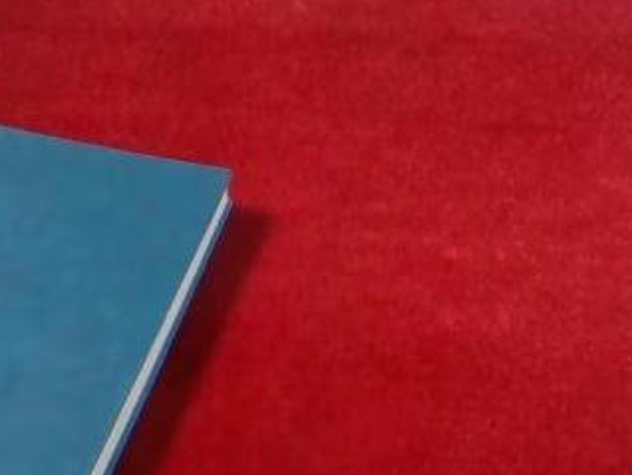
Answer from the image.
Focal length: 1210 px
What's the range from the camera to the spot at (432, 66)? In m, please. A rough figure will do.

0.53 meters

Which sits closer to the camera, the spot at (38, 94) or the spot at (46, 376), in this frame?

the spot at (46, 376)

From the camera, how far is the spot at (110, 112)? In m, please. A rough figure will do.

0.52 meters

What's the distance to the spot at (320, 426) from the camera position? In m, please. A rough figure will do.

0.41 meters

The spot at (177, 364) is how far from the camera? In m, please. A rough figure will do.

0.43 meters

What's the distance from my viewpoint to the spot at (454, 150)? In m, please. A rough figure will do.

0.50 meters

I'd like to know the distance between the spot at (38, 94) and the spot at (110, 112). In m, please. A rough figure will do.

0.03 meters

